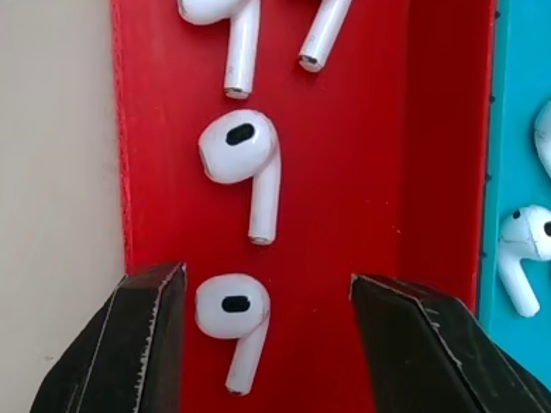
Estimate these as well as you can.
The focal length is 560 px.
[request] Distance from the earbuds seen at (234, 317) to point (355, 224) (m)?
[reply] ~0.037 m
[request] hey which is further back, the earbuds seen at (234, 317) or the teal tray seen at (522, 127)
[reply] The teal tray
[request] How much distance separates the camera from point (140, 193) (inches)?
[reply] ~4.7 in
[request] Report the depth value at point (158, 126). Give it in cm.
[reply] ~11.9 cm
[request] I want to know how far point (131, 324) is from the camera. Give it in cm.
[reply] ~7.1 cm
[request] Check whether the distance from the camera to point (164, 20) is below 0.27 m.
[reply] Yes
